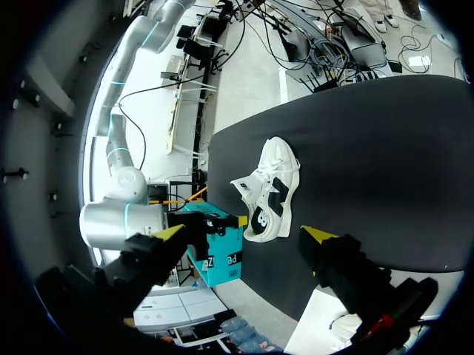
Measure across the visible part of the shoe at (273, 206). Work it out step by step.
Real size ≈ 23.6 cm
Edges: (260, 155), (281, 237)
Apparent size = sqrt((281 - 260)^2 + (237 - 155)^2) = 85 px
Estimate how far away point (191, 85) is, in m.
3.056
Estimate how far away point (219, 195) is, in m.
0.775
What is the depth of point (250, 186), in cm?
36.9
